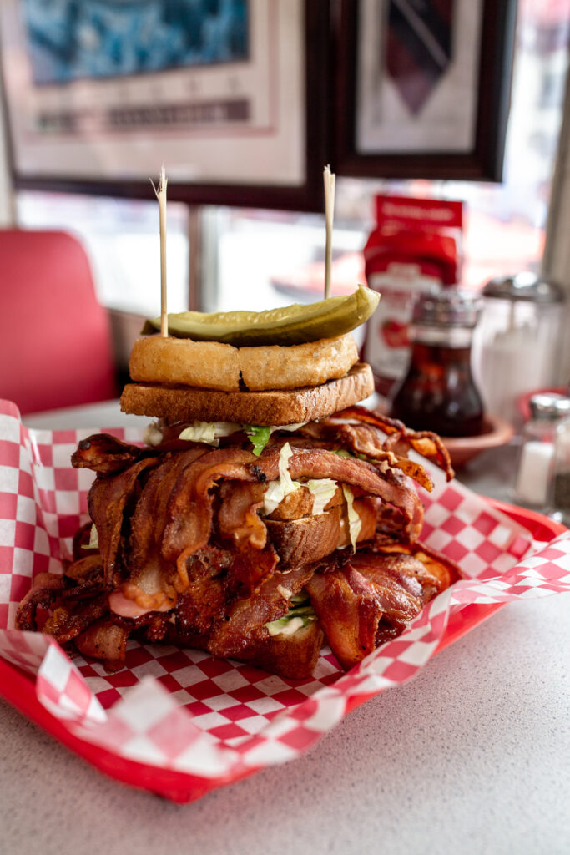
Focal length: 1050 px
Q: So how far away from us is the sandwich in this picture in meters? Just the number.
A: 0.507
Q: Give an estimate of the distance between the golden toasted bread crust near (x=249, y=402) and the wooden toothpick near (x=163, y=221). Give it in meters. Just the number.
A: 0.099
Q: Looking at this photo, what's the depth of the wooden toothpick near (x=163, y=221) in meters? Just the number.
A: 0.517
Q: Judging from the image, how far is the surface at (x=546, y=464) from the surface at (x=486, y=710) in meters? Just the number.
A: 0.277
